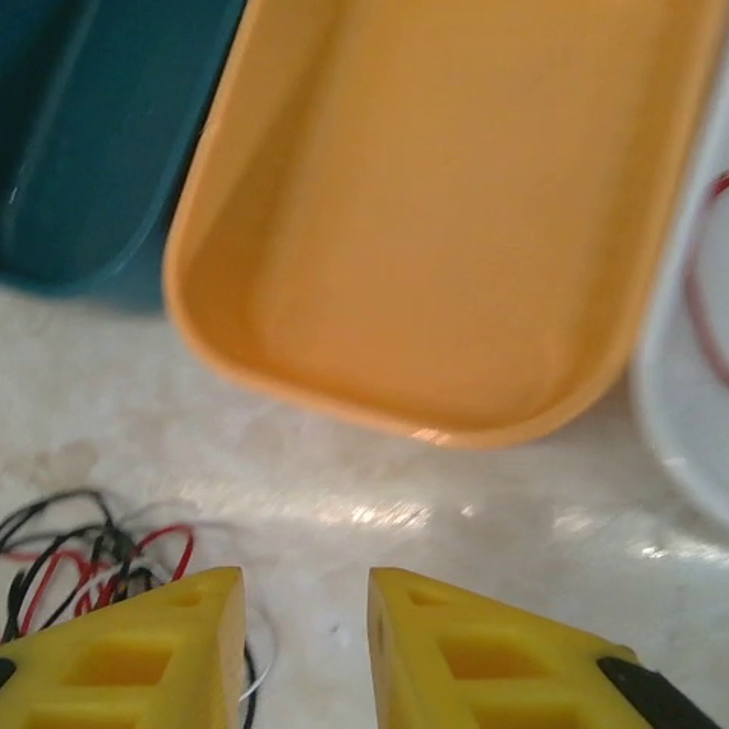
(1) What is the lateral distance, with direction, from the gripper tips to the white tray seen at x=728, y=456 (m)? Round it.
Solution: right: 0.15 meters
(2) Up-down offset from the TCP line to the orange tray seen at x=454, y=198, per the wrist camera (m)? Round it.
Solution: up: 0.03 meters
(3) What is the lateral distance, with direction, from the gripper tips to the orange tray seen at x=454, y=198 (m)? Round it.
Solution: right: 0.07 meters
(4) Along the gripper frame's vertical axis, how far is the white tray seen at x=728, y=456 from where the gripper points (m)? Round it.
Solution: down: 0.05 meters
